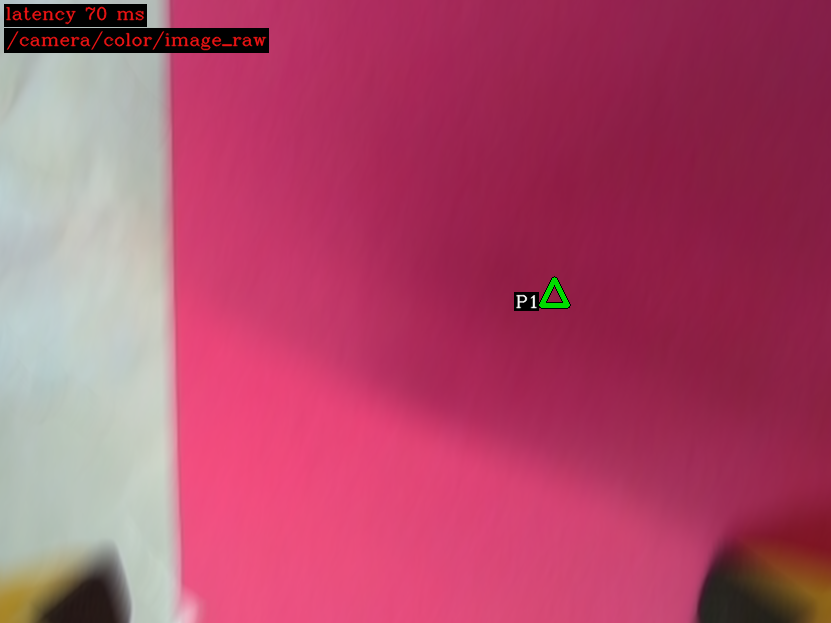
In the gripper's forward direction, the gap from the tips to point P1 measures 1.7cm.
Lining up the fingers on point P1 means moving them 1.8cm to the right and 3.6cm up.
